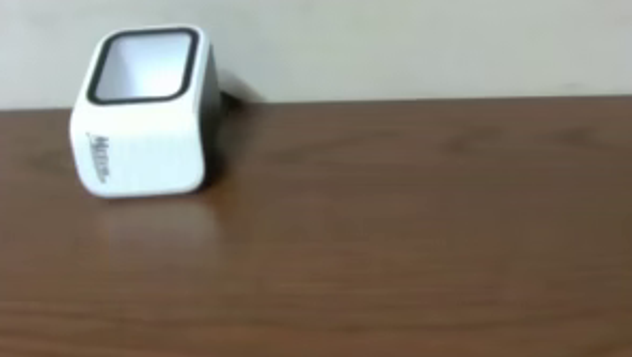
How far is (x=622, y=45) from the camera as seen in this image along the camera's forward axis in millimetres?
541

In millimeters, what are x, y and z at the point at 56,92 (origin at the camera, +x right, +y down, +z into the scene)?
(-230, -76, 663)

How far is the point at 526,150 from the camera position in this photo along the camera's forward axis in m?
0.501

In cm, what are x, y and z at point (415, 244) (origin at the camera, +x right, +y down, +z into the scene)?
(6.1, 4.0, 41.5)

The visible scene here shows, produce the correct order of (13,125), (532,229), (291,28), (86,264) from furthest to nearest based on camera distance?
(13,125) → (291,28) → (86,264) → (532,229)

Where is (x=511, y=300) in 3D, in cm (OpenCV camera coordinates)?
(10.5, 6.5, 36.0)

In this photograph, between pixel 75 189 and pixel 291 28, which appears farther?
pixel 291 28

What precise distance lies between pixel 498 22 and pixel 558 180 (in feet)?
0.519

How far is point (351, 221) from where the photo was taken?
448mm

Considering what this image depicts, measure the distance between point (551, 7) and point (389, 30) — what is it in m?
0.132

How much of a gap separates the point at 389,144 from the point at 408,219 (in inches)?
4.23

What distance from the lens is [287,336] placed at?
359 mm

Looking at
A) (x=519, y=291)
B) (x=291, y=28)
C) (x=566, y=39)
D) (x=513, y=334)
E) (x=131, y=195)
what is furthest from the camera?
(x=291, y=28)

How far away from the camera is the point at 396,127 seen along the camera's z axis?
56.1cm

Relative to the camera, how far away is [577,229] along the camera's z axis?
40.7cm

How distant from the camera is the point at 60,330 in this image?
0.391 meters

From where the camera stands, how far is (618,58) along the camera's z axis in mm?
547

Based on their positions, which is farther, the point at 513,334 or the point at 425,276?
the point at 425,276

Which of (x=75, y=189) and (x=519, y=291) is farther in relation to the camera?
(x=75, y=189)

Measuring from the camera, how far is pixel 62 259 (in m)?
0.449

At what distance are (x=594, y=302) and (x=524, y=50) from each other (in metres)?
0.271

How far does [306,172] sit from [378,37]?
0.466ft

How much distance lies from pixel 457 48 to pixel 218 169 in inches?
8.59
